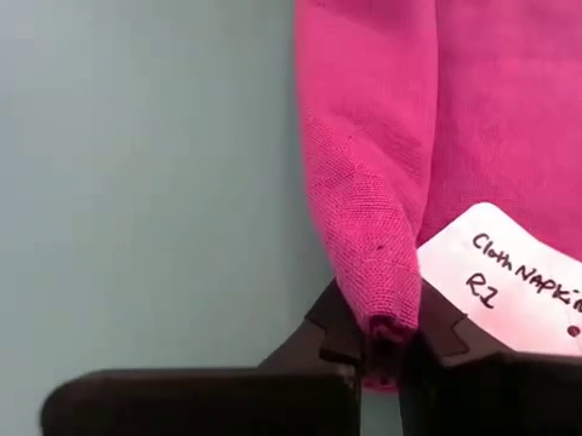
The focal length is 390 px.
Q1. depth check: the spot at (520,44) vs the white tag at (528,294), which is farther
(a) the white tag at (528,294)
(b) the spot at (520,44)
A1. (b)

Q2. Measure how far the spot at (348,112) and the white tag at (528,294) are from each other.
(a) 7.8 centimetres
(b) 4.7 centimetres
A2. (a)

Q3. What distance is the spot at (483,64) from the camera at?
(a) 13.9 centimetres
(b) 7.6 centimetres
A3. (a)

